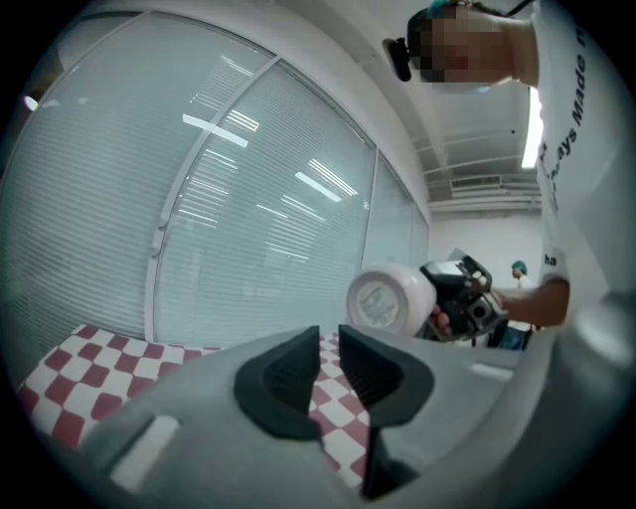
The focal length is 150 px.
Of the point at (419, 249) and the point at (239, 299), the more distant from the viewpoint is the point at (419, 249).
The point at (219, 213) sits 0.5 metres from the camera.
Judging by eye, the point at (406, 205) is 1.9 metres from the camera.
Comparing the point at (426, 187) with the point at (359, 200), the object at greater depth is the point at (426, 187).
The camera depth at the point at (435, 213) is 2.9 metres.
